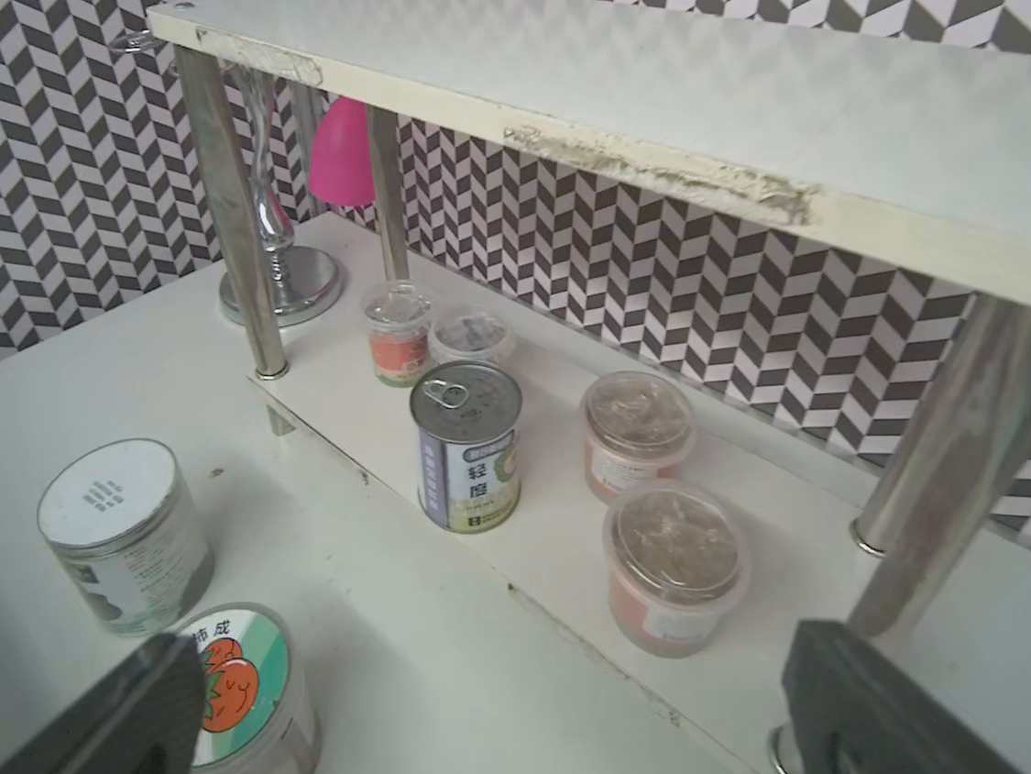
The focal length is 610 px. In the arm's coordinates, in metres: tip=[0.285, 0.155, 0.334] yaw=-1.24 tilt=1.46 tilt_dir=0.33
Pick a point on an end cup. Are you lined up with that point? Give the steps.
End cup: at (674, 569)
Spot straight below the gripper: below the picture
Gap right in the picture ~ 0.110 m
Gap up in the picture ~ 0.150 m
Picture right, in the arm's axes = (cos(yaw), sin(yaw)) = (cos(-1.24), sin(-1.24)) = (0.325, -0.946)
Picture up, in the arm's axes = (-sin(yaw), cos(yaw)) = (0.946, 0.325)
Move = gap right * picture right + gap up * picture up = 0.110 * (0.325, -0.946) + 0.150 * (0.946, 0.325) = (0.178, -0.055) m
Goal = tip + move = (0.285, 0.155) + (0.178, -0.055) = (0.463, 0.100) m
Length of the move = sqrt(0.178**2 + (-0.055)**2) = 0.186 m
Lined up (within 0.02 m)? 0.186 >= 0.02, so no
